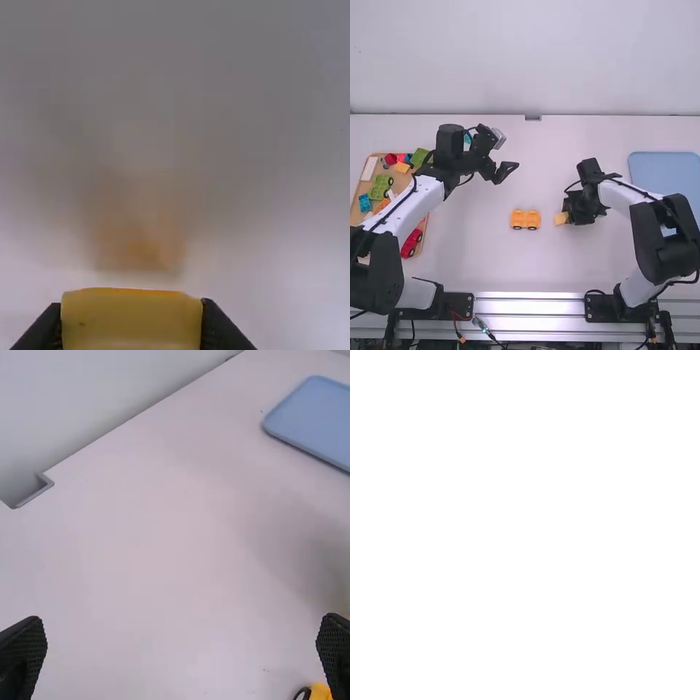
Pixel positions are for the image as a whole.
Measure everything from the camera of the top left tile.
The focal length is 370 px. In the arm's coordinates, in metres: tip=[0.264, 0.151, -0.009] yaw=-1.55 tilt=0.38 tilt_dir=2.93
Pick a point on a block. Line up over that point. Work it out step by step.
Block: at (132, 334)
Spot straight below the gripper: (131, 321)
Error right in the picture ~ 0.001 m
Error up in the picture ~ 0.012 m (measured in the arm's xy plane; from this camera angle, the point appears below the landing spot)
Picture right, in the arm's axes = (cos(yaw), sin(yaw)) = (cos(-1.55), sin(-1.55)) = (0.021, -1.000)
Picture up, in the arm's axes = (-sin(yaw), cos(yaw)) = (1.000, 0.021)
Move = error right * picture right + error up * picture up = 0.001 * (0.021, -1.000) + 0.012 * (1.000, 0.021) = (0.012, -0.001) m
New position = tip + move = (0.264, 0.151) + (0.012, -0.001) = (0.276, 0.150) m
Distance to move = sqrt(0.012**2 + (-0.001)**2) = 0.012 m
Already lined up (within 0.02 m)? 0.012 < 0.02, so yes
